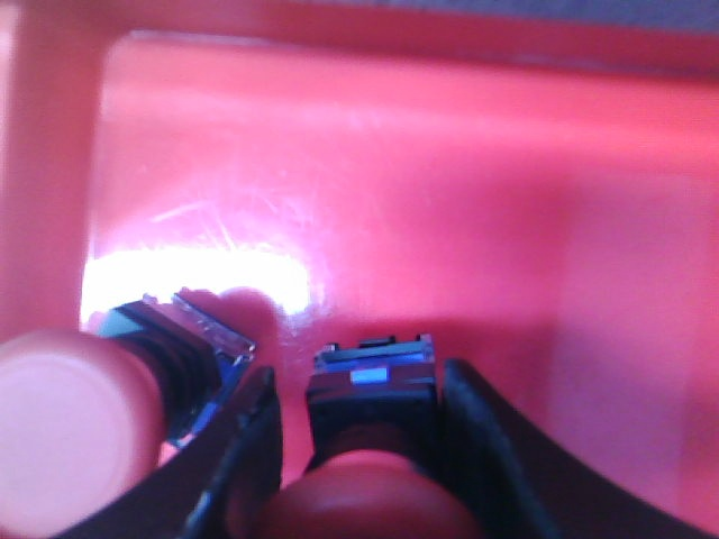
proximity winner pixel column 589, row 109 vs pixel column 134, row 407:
Pixel column 134, row 407
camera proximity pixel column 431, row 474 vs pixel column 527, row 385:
Pixel column 431, row 474
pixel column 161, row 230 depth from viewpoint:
0.18 m
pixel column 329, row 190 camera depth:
0.18 m
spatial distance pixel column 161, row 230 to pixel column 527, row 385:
0.13 m
